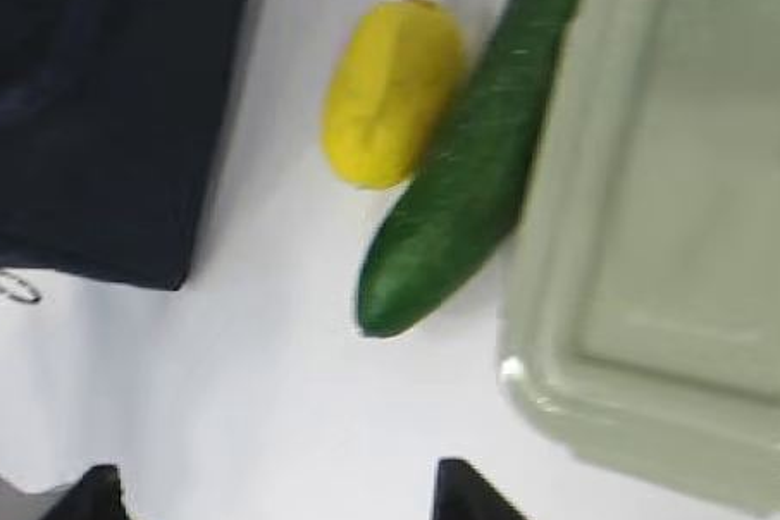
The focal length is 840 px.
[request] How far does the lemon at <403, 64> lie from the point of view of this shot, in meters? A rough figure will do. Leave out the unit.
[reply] 0.29
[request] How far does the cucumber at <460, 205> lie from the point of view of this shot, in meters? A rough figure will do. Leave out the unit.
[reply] 0.28
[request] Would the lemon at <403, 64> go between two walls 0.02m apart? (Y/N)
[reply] N
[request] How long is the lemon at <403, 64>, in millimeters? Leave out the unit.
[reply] 67
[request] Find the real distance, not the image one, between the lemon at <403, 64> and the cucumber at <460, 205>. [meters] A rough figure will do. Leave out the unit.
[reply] 0.06
